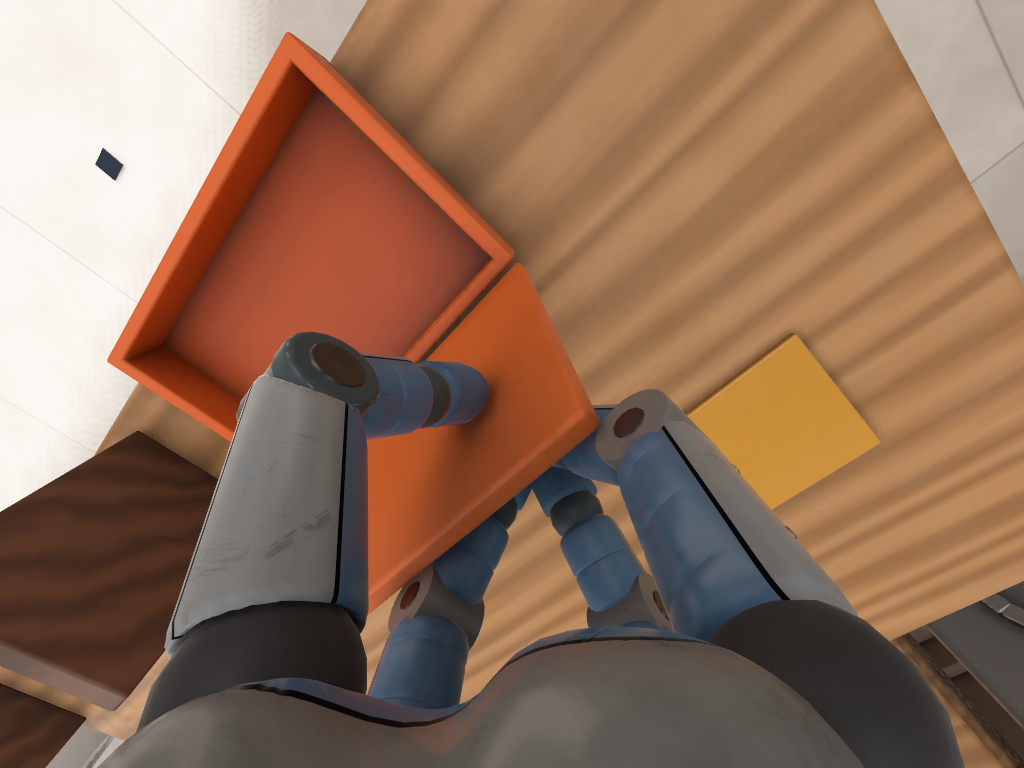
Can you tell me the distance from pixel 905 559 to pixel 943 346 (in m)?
0.203

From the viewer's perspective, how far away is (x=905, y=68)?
0.205m

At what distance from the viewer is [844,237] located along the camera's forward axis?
23.8 centimetres

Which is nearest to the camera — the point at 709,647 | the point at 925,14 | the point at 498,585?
the point at 709,647

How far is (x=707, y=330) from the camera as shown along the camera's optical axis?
0.264m

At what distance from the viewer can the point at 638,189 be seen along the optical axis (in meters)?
0.230

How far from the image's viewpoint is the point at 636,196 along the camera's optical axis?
9.12 inches

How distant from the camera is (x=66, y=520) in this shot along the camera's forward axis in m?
0.243

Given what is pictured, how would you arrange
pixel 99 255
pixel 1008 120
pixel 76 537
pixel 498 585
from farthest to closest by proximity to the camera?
pixel 99 255 → pixel 1008 120 → pixel 498 585 → pixel 76 537

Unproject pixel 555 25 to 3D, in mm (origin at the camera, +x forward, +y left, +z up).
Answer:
(200, -22, 182)

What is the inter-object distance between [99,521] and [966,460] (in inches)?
24.20

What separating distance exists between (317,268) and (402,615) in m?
0.212

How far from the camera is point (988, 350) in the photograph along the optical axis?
0.265m

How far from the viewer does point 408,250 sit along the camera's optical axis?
0.241m

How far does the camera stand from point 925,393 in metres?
0.279

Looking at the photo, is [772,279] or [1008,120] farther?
[1008,120]

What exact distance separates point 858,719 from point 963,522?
45.7cm

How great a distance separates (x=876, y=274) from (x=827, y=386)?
7.5 centimetres

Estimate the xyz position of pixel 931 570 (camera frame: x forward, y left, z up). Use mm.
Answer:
(350, -372, -165)

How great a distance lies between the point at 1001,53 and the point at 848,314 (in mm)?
1171

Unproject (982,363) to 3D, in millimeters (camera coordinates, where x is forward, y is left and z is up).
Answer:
(269, -321, 14)

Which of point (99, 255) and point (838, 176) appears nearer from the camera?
point (838, 176)

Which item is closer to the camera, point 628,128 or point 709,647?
point 709,647
